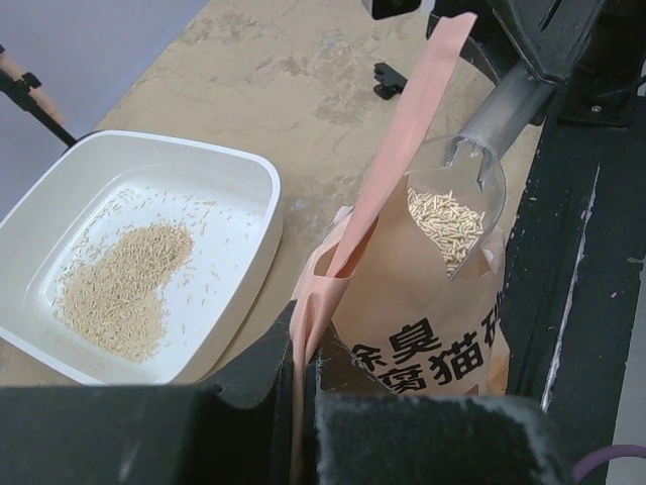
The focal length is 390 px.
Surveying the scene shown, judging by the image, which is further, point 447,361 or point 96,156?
point 96,156

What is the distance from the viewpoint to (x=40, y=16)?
0.616 metres

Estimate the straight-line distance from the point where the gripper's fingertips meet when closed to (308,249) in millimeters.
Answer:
303

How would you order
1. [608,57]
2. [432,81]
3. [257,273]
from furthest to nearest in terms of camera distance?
[608,57] → [257,273] → [432,81]

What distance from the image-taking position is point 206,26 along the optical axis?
0.781m

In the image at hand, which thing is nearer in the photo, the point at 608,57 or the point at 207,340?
the point at 207,340

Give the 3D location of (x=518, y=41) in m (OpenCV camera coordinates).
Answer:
(0.102, -0.110, 0.211)

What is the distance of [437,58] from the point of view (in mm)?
87

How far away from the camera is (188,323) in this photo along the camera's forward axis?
17.20 inches

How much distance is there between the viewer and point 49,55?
0.638 meters

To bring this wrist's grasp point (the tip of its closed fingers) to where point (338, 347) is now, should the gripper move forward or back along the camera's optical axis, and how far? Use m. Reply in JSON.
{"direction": "back", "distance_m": 0.049}

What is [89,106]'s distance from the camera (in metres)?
0.708

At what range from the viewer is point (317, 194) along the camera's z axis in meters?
0.488

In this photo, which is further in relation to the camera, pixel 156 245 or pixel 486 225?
pixel 156 245

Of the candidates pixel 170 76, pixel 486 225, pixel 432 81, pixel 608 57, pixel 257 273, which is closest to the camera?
pixel 432 81

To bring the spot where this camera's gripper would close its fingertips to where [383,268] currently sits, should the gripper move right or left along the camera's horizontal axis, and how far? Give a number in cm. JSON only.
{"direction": "right", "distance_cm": 2.8}

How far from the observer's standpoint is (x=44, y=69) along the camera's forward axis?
63.5 cm

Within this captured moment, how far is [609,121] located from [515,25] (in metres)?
0.294

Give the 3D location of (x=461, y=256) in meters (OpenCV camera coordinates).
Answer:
(0.057, 0.004, 0.171)

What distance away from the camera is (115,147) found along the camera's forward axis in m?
0.539

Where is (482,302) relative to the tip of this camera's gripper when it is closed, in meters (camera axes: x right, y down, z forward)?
(0.077, 0.001, 0.029)

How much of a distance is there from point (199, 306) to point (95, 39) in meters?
0.567

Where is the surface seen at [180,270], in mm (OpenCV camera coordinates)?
(-182, 30, 477)

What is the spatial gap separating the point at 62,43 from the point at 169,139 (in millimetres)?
361

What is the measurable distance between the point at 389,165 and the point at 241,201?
43.0 centimetres

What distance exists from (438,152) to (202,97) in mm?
581

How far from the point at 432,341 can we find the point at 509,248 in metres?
0.256
